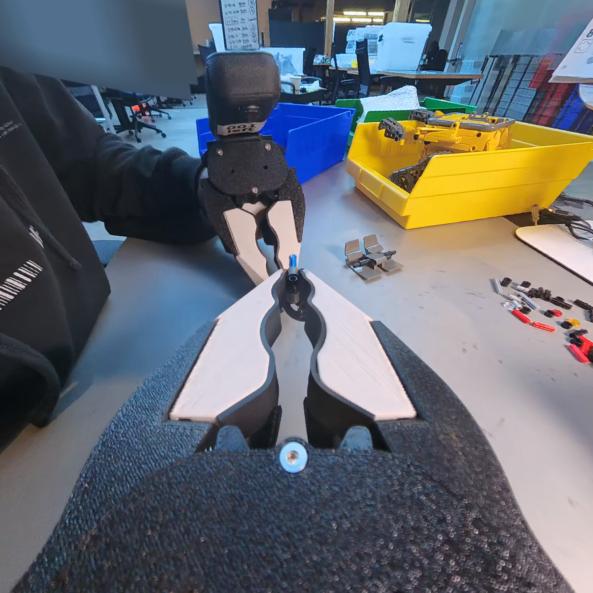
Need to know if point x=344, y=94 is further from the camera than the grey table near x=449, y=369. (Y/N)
Y
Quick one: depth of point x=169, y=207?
0.320 meters
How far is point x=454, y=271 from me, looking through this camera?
0.297 meters
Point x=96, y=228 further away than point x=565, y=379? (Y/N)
Y
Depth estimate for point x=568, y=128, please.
3.409 meters
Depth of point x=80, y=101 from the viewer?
2.295 meters
